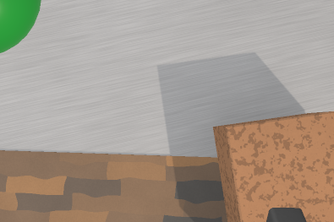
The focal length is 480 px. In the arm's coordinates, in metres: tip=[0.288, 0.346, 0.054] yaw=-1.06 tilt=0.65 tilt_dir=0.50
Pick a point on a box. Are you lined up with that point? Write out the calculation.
Box: at (284, 172)
Where the gripper would land if lowered vertically: (119, 171)
Error right in the picture ≈ 0.082 m
Error up in the picture ≈ 0.003 m
Picture right, in the arm's axes = (cos(yaw), sin(yaw)) = (cos(-1.06), sin(-1.06)) = (0.489, -0.872)
Picture up, in the arm's axes = (-sin(yaw), cos(yaw)) = (0.872, 0.489)
Move = error right × picture right + error up × picture up = 0.082 × (0.489, -0.872) + 0.003 × (0.872, 0.489) = (0.043, -0.070) m
Goal = tip + move = (0.288, 0.346) + (0.043, -0.070) = (0.331, 0.276) m
Distance to move = √(0.043² + (-0.070)²) = 0.082 m
Lined up (within 0.02 m)? 0.082 ≥ 0.02, so no
